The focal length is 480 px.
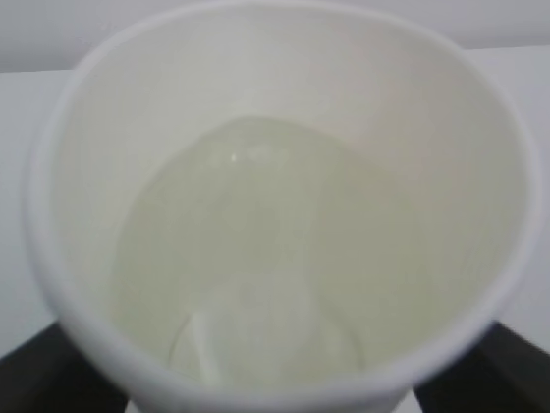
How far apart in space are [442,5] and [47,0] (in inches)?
10.97

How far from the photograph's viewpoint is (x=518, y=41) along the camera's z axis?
0.416 metres

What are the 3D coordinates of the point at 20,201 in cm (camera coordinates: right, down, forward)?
(-10.8, -0.2, 20.4)

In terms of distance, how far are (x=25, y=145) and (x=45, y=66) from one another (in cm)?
10.3

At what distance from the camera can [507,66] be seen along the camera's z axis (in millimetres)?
354

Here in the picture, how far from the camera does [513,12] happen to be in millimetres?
390

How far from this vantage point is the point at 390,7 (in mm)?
354

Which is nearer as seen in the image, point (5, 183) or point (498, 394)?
point (498, 394)

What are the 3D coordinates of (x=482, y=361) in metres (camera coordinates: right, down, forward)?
(0.034, 0.025, 0.082)

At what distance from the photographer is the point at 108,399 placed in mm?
96

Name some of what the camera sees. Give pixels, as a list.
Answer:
- cup (273,88)

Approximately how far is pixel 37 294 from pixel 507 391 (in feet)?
0.509

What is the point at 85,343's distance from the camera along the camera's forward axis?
8.6cm

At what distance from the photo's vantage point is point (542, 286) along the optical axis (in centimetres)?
20.3

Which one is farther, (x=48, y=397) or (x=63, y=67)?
(x=63, y=67)

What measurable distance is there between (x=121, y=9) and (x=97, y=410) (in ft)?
0.883

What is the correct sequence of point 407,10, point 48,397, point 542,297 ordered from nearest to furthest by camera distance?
point 48,397, point 542,297, point 407,10

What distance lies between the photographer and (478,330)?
93 millimetres
